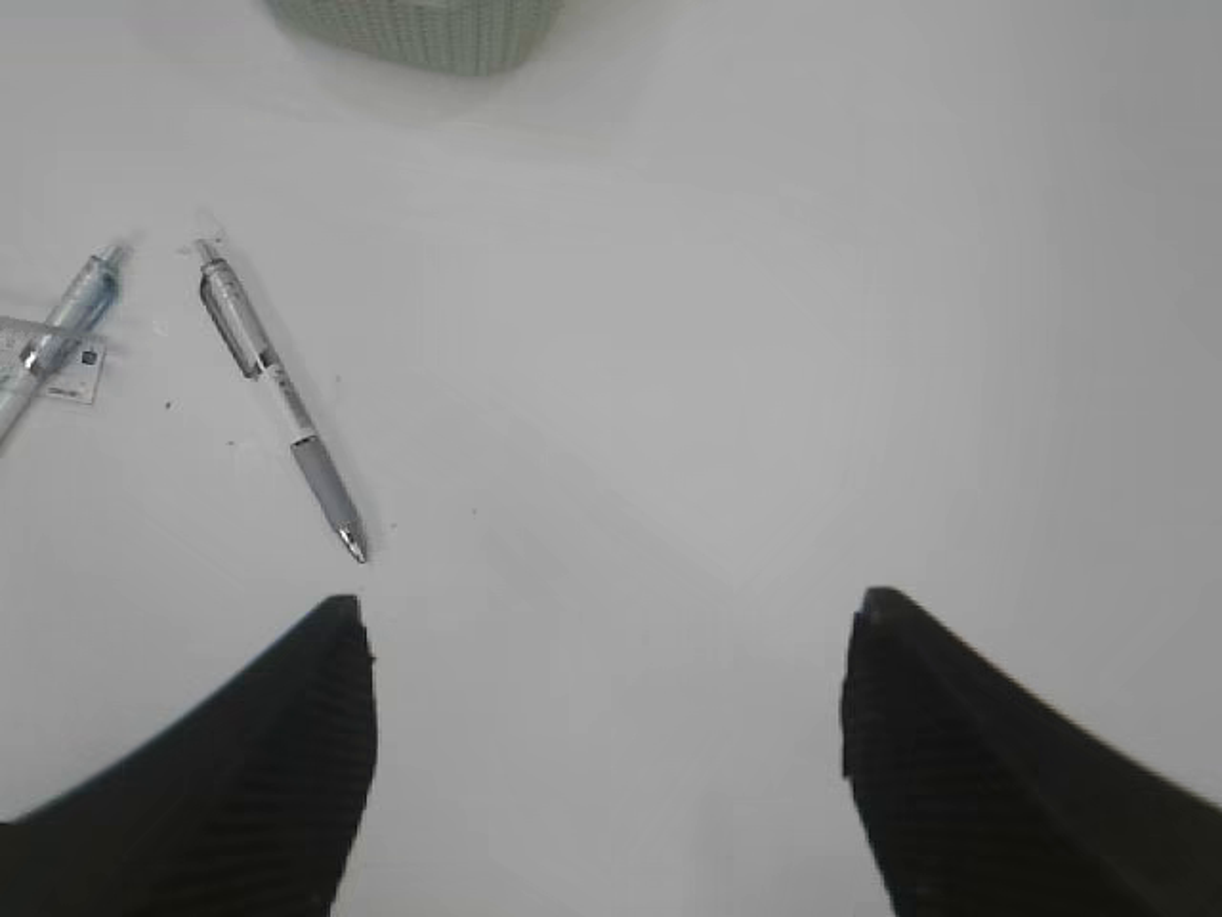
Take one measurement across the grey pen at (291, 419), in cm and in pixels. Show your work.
Actual size: about 14.9 cm
Opposite edges: (195, 244), (366, 553)
Size in pixels = sqrt((366 - 195)^2 + (553 - 244)^2) = 353 px
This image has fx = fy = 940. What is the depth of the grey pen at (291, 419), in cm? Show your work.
Distance = focal length * actual size / size in pixels = 940 * 14.9 / 353 = 39.7 cm
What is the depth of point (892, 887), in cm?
10.6
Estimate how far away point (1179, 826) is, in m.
0.07
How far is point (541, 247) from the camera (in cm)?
41.7
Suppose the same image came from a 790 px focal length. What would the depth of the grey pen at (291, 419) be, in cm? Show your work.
Distance = focal length * actual size / size in pixels = 790 * 14.9 / 353 = 33.3 cm
